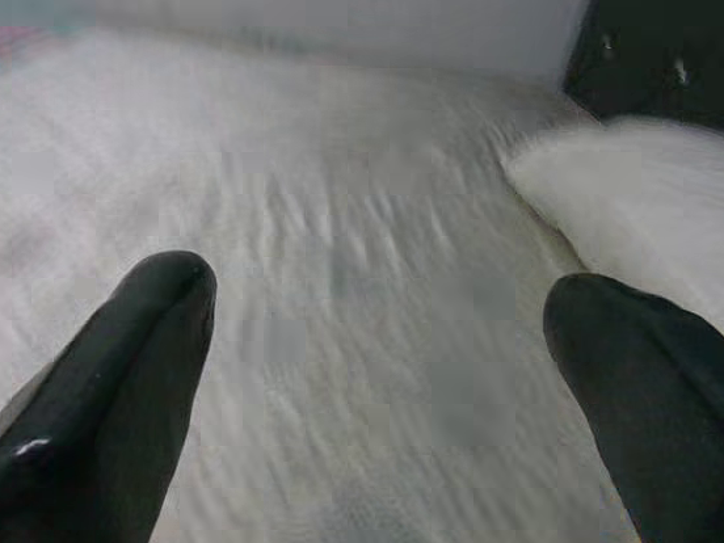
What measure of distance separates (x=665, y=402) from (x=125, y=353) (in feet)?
0.230

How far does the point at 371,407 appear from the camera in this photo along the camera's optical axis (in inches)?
15.62

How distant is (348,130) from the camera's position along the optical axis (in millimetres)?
908

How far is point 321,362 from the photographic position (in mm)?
428

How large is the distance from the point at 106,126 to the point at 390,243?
46.1 cm

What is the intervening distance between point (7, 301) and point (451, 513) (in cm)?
37.6

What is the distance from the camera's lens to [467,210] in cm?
72.5

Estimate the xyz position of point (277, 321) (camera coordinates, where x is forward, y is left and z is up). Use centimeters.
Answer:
(45.9, 7.3, -4.3)

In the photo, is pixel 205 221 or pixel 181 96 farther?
pixel 181 96

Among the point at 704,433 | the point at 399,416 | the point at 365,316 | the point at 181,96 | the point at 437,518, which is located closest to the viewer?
the point at 704,433

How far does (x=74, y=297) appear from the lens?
44.3 cm

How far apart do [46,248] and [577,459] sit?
48.8 cm

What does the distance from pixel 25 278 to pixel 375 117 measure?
0.700 m

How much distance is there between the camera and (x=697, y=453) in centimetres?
6.6

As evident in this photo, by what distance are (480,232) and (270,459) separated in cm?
42.6

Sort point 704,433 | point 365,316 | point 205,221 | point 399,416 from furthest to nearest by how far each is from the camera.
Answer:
point 205,221 → point 365,316 → point 399,416 → point 704,433

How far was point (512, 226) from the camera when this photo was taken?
0.706m

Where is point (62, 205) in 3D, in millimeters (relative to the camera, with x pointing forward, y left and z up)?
(559, 320, 71)

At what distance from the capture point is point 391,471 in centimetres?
35.3

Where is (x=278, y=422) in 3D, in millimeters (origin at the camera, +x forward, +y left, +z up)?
(370, 58, -104)

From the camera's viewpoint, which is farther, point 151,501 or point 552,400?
point 552,400

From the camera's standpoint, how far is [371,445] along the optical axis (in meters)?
0.368

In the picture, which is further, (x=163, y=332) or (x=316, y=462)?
(x=316, y=462)
